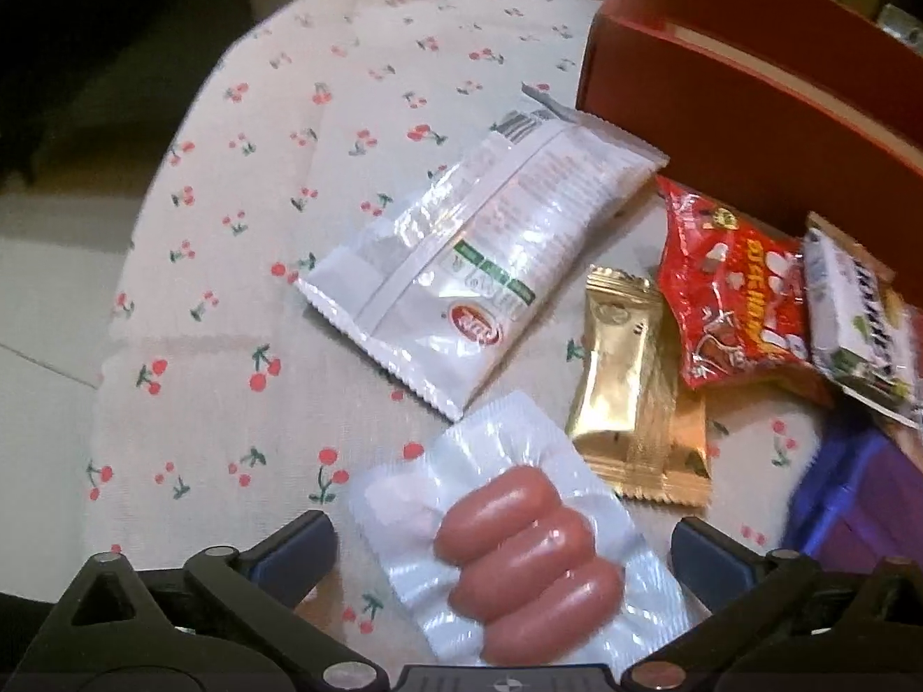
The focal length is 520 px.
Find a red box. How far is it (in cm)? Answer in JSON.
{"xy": [778, 101], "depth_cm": 15.2}
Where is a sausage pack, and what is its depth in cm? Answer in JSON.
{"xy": [510, 552], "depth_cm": 13.6}
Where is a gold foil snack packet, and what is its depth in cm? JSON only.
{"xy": [638, 426], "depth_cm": 16.0}
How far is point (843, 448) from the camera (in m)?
0.163
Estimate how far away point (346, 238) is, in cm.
18.6
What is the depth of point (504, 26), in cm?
24.9
